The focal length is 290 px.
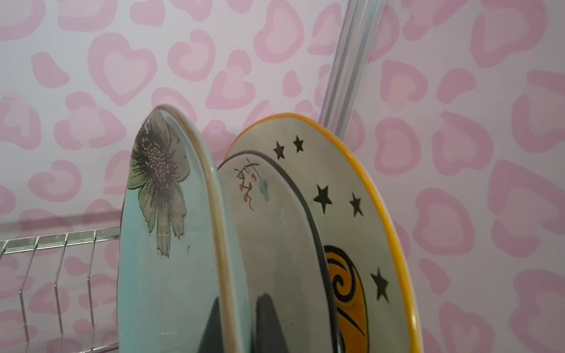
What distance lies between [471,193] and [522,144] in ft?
0.204

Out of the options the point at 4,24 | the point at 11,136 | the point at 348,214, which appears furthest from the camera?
the point at 11,136

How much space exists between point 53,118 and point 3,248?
141 mm

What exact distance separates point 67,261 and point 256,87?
35.7 centimetres

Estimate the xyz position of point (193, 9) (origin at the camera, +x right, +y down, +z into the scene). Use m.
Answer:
(-0.102, -0.181, 0.306)

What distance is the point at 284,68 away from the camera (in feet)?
1.288

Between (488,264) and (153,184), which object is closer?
(153,184)

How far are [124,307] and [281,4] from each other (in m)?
0.345

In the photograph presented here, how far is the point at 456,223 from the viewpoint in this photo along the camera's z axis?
13.51 inches

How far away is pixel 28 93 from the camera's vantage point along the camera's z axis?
26.7 cm

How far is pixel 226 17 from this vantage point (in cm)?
32.6

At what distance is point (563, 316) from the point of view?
0.927 feet

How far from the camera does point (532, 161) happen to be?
0.929ft

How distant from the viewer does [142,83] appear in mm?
317

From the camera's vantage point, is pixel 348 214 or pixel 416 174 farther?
pixel 416 174

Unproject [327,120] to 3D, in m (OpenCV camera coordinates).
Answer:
(0.065, -0.080, 0.443)

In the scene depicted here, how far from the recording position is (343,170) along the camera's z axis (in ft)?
0.496

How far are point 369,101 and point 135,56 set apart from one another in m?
0.314

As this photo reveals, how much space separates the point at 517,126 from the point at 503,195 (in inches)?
2.40

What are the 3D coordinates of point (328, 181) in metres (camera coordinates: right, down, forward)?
(0.025, 0.002, 0.170)

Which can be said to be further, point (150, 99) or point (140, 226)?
point (150, 99)

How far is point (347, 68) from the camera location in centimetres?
40.1

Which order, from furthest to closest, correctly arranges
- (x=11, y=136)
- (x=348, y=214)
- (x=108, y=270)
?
(x=108, y=270), (x=11, y=136), (x=348, y=214)
